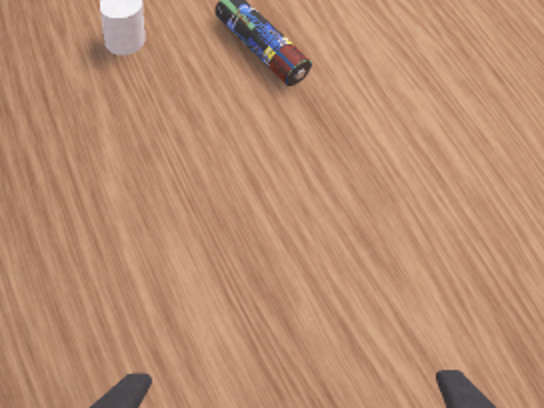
depth to the surface at x=75, y=295: 23.1 cm
range to the surface at x=289, y=87: 29.6 cm
distance between the cap seen at x=123, y=21 and the battery seen at x=263, y=39: 7.5 cm
